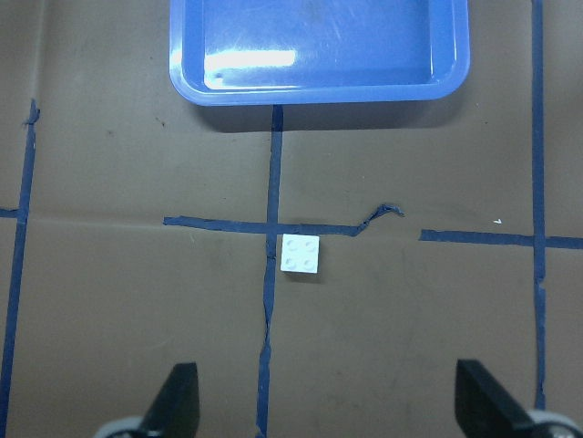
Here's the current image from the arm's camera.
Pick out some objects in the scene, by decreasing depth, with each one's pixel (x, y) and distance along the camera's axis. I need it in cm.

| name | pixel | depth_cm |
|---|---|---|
| blue plastic tray | [223, 52] | 40.7 |
| blue tape | [4, 213] | 40.4 |
| blue tape | [23, 212] | 40.4 |
| blue tape | [277, 124] | 39.8 |
| blue tape | [537, 40] | 39.3 |
| blue tape | [209, 224] | 39.3 |
| blue tape | [453, 236] | 38.0 |
| white toy brick | [300, 254] | 36.5 |

